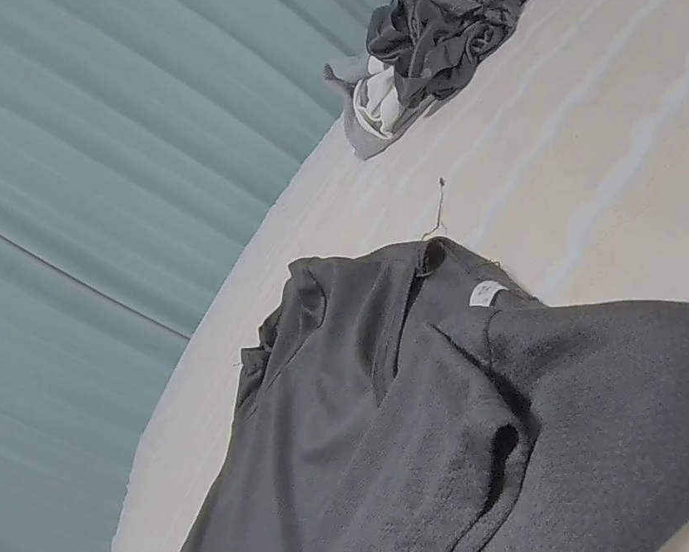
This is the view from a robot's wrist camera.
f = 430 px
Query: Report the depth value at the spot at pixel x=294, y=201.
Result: Approximately 0.958 metres.
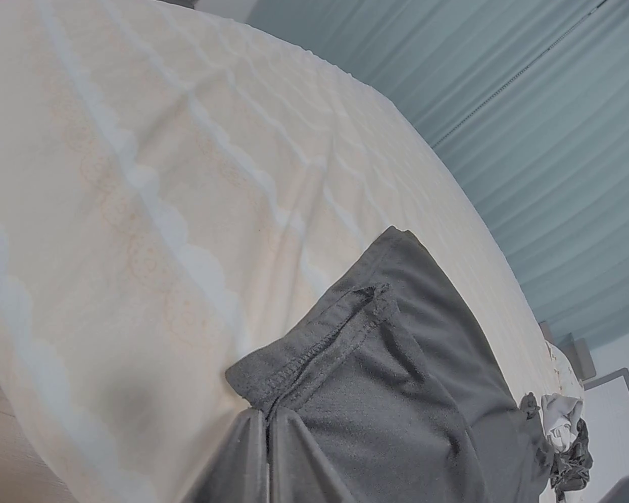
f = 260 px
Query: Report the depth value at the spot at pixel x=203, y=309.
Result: Approximately 0.101 metres.
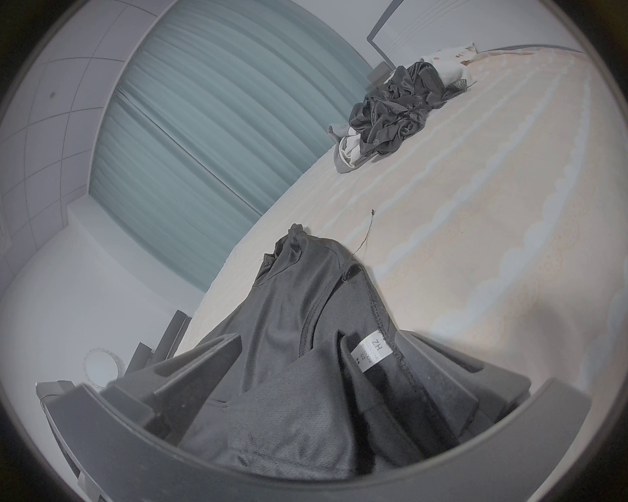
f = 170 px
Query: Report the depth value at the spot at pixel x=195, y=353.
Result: Approximately 0.061 metres.
